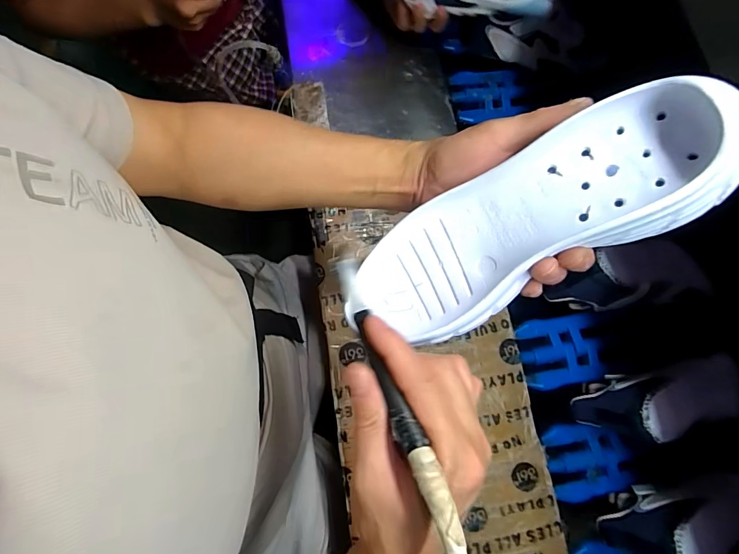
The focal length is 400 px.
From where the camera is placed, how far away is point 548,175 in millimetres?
275

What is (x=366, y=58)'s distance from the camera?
642 mm

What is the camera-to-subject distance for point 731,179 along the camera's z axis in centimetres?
22.2

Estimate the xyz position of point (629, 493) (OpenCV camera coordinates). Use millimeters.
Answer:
(340, 284, 565)

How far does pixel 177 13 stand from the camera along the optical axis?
485 millimetres

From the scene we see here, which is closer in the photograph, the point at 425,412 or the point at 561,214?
the point at 425,412

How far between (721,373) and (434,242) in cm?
47.0

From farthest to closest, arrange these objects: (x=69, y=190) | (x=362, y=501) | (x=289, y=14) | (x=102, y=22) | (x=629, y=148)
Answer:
(x=289, y=14), (x=102, y=22), (x=629, y=148), (x=362, y=501), (x=69, y=190)

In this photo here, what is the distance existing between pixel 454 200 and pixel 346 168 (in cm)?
9.6

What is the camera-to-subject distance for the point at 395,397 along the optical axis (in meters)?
0.223

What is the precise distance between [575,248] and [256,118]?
0.270 meters

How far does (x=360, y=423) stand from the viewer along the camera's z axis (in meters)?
0.225

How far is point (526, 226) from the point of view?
0.918 ft

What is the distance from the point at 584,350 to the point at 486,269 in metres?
0.381

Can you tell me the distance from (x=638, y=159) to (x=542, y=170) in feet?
0.172

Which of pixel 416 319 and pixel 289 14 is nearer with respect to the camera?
pixel 416 319

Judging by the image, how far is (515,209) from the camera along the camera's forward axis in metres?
0.287

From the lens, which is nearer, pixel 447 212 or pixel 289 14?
pixel 447 212

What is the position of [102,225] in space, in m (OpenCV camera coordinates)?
(-0.137, -0.026, 0.195)

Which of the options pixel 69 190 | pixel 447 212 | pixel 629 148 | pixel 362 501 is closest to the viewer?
pixel 69 190

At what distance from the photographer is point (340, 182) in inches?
13.37

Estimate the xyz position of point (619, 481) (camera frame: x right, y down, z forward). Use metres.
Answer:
(0.327, 0.267, 0.562)

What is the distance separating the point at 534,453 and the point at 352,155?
430 millimetres
